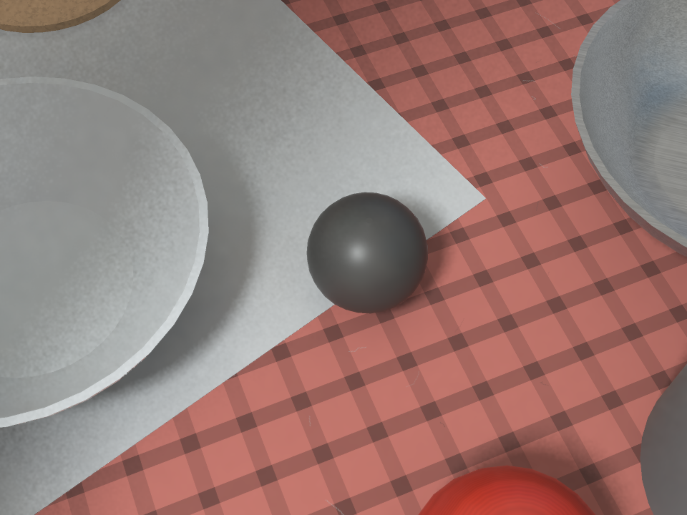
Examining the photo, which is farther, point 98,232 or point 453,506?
point 98,232

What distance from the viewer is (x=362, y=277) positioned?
314mm

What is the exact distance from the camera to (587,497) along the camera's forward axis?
31.3cm

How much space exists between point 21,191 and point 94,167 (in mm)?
30

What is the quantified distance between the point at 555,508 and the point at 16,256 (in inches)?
8.43

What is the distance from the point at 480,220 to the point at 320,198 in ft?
0.206

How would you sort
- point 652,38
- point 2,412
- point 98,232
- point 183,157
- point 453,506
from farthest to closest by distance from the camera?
point 652,38, point 98,232, point 183,157, point 2,412, point 453,506

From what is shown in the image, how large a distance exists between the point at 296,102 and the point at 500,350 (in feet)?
0.445

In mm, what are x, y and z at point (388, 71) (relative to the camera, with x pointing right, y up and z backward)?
(19, 80, -404)

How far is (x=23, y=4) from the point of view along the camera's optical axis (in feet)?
1.363

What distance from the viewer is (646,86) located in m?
0.387

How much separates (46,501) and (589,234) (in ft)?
0.716

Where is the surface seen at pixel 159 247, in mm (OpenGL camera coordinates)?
(-67, 4, -343)

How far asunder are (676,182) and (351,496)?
0.178 metres

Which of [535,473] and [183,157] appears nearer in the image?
[535,473]

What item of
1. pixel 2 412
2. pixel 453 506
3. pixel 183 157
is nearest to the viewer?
pixel 453 506

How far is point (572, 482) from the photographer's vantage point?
0.316 m

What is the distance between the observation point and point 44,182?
363 mm

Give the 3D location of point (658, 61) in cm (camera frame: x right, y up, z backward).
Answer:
(12.9, 8.1, -38.7)

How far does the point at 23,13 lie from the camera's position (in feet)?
1.354

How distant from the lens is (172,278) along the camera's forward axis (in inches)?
12.94

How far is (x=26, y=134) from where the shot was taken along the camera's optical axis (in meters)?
0.358

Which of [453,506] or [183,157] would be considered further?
[183,157]
